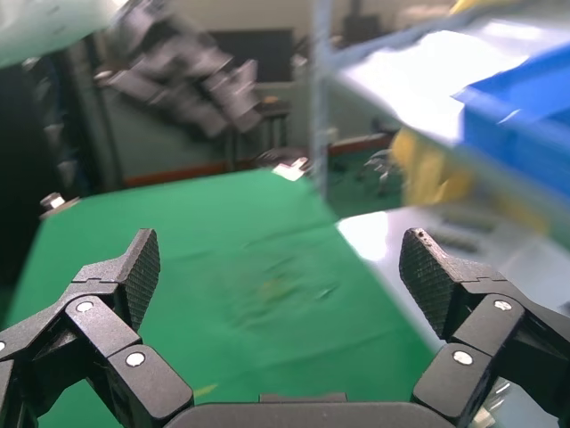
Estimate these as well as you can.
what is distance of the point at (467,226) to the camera about 95.7 cm
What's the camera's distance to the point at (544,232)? about 94.2 cm
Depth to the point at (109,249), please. about 69.9 cm
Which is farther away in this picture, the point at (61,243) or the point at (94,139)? the point at (94,139)
